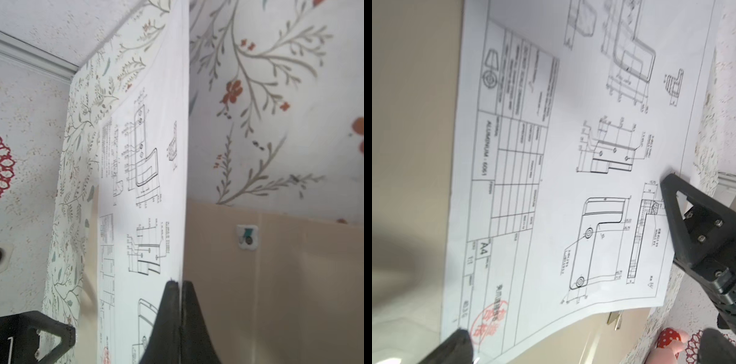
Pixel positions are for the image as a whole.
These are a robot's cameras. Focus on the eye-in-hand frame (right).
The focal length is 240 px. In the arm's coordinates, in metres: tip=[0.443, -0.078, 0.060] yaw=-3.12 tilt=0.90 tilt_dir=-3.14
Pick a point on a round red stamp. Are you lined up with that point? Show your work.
Round red stamp: at (488, 324)
Going straight down, the gripper lands at: (497, 273)
Offset right in the picture: about -0.010 m
Offset up in the picture: about -0.027 m
Picture right, in the arm's axes = (cos(yaw), sin(yaw)) = (cos(-3.12), sin(-3.12)) = (-1.000, -0.022)
Picture up, in the arm's axes = (-sin(yaw), cos(yaw)) = (0.022, -1.000)
Move = offset right * picture right + offset up * picture up = -0.010 * (-1.000, -0.022) + (-0.027) * (0.022, -1.000) = (0.009, 0.027) m
Target = tip + move = (0.443, -0.078) + (0.009, 0.027) = (0.452, -0.051) m
Distance to move = sqrt(0.009^2 + 0.027^2) = 0.028 m
Lined up (within 0.02 m)? 0.028 >= 0.02, so no
